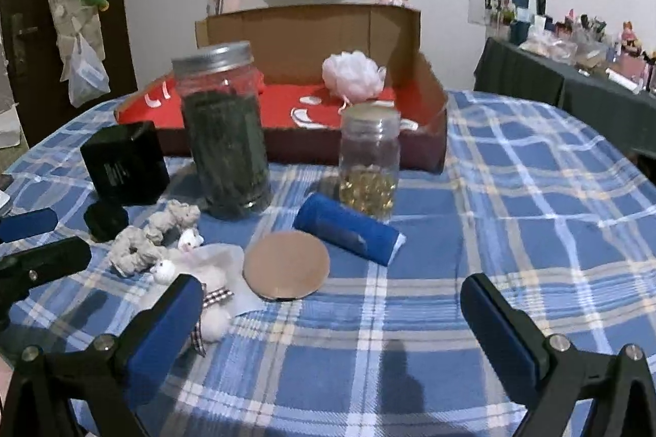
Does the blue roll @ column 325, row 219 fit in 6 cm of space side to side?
Yes
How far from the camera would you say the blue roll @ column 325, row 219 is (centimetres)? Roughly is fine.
21
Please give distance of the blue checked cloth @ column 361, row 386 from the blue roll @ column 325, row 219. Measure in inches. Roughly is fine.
5
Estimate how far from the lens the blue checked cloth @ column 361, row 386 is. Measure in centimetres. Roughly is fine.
13
